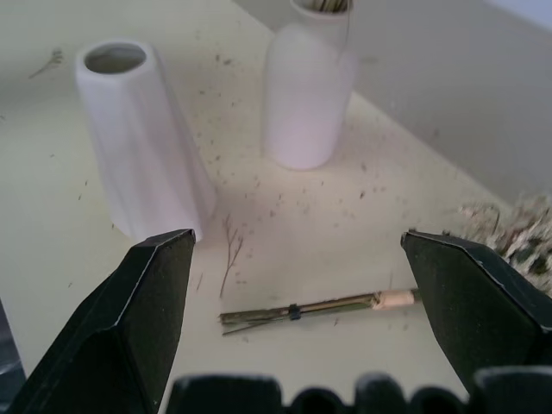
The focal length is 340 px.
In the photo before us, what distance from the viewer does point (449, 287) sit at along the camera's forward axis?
81 millimetres

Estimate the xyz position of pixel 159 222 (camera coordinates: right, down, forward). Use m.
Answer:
(-0.079, 0.011, 0.234)

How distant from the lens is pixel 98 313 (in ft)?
0.198

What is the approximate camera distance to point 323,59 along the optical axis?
24.1 cm

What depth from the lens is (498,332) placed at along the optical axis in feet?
0.214

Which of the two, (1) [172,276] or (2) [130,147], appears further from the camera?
(2) [130,147]

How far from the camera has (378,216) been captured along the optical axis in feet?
0.999

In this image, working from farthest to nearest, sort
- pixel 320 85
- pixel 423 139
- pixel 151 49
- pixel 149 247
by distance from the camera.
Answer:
pixel 423 139 → pixel 320 85 → pixel 151 49 → pixel 149 247

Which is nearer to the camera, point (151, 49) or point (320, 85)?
point (151, 49)

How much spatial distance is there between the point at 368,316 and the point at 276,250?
8.5 centimetres

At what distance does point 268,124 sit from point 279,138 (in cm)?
1.7

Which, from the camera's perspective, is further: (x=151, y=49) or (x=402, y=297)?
(x=402, y=297)

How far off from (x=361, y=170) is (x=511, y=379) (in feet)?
0.984

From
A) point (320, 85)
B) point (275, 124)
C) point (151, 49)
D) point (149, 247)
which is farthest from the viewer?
point (275, 124)

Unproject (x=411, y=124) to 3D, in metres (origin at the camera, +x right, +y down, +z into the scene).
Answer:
(0.155, -0.092, 0.385)

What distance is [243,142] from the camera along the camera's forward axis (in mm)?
345

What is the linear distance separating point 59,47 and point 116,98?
34.8cm

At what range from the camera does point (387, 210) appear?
0.309m

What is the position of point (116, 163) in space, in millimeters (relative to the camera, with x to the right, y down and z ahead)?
(-90, -24, 195)

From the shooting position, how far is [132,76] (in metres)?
0.162

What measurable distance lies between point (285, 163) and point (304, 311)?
0.480 feet

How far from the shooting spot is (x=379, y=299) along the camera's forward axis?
0.232 metres
